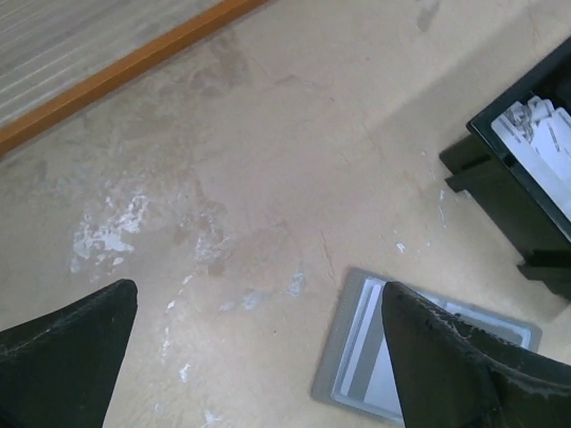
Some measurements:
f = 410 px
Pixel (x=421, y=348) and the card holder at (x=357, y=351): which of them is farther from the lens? the card holder at (x=357, y=351)
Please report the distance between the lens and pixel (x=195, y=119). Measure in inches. 12.9 inches
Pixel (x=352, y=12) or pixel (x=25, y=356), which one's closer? pixel (x=25, y=356)
